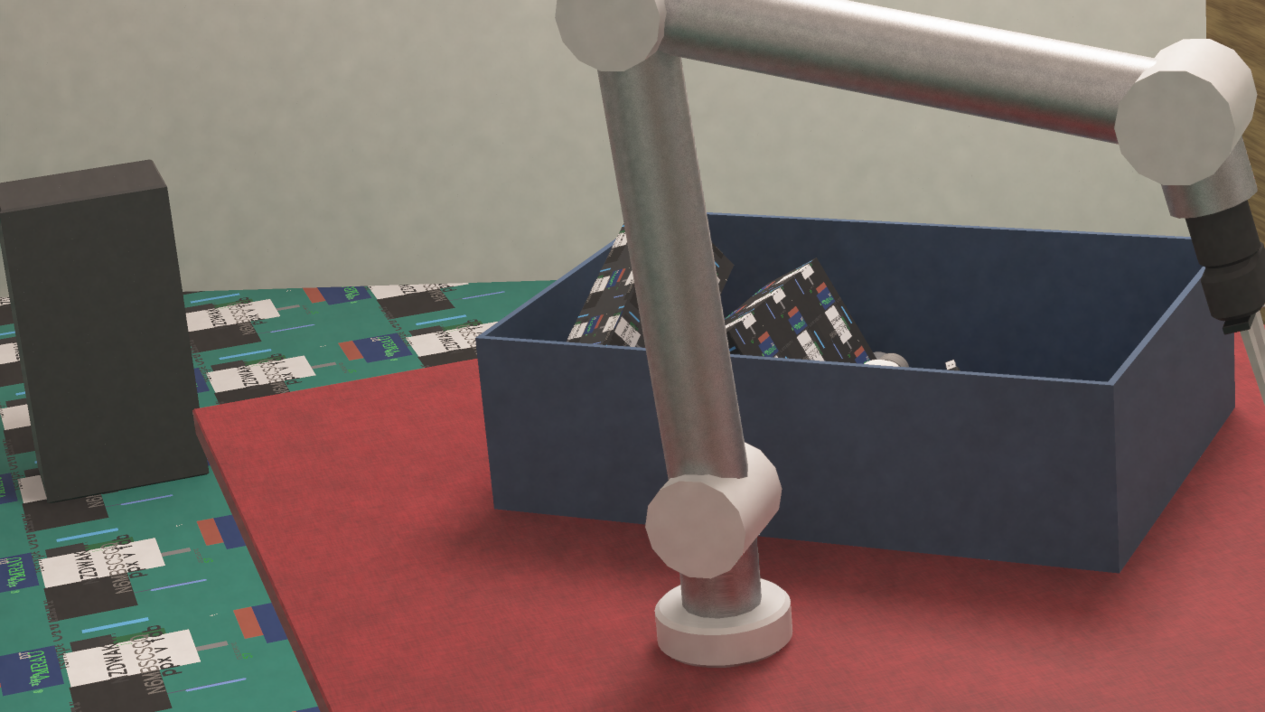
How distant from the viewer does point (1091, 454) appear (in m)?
2.388

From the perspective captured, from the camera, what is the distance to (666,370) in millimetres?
2255

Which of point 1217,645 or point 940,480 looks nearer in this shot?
point 1217,645

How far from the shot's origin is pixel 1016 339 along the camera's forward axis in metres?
2.819

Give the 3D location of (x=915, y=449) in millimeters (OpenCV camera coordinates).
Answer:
(244, 81, 2458)

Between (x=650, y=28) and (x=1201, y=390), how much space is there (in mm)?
755

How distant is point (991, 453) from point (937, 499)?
7.0 centimetres

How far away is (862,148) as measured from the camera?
18.007 ft

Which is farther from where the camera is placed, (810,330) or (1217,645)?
(810,330)

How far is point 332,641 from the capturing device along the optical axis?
7.951 feet

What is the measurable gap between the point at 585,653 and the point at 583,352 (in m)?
0.327

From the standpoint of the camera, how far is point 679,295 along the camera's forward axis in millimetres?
2231

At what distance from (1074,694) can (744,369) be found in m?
0.456

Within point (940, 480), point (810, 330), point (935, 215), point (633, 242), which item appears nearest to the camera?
point (633, 242)

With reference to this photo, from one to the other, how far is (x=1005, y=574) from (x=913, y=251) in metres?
0.496

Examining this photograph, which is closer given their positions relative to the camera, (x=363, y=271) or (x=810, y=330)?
(x=810, y=330)

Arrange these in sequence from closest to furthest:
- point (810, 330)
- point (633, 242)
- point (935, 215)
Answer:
point (633, 242)
point (810, 330)
point (935, 215)

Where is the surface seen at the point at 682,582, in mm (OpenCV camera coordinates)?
(41, 185, 2331)

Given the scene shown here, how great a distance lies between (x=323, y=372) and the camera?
5.280 m

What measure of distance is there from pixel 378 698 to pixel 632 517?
1.259 ft

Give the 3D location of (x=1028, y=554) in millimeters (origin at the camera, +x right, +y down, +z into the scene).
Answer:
(339, 170, 2446)

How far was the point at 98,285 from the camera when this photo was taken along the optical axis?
4.682 metres

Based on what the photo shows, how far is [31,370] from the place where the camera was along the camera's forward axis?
4.693 metres
